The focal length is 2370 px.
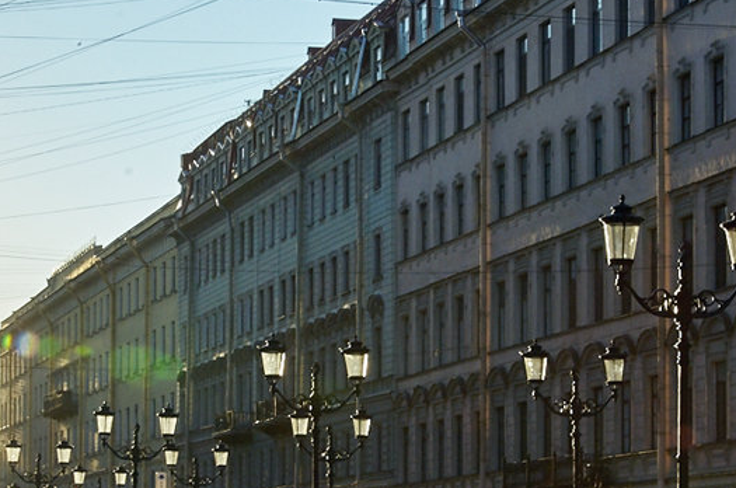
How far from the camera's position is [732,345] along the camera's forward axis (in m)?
59.9

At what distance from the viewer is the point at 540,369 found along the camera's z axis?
39.1 metres

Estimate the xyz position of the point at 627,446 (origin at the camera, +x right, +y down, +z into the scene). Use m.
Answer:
(7.17, 5.60, 65.60)

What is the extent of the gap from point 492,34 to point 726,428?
20.6 metres

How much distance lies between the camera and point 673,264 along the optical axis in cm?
6141

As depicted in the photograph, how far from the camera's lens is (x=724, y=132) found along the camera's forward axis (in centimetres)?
6018

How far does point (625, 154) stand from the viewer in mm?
66238

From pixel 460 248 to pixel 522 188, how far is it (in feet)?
17.6

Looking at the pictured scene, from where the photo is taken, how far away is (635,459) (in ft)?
212

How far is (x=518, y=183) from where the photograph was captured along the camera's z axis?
74625mm

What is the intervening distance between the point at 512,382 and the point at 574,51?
35.1 feet

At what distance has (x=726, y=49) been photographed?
60279mm

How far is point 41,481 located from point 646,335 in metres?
17.2

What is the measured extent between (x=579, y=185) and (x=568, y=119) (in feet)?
7.97

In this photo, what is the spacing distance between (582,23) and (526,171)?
20.4 ft

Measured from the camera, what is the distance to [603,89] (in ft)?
222

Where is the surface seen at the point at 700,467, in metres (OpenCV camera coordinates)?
(8.60, 5.79, 61.39)

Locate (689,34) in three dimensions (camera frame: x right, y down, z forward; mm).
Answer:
(8370, -5455, 62394)
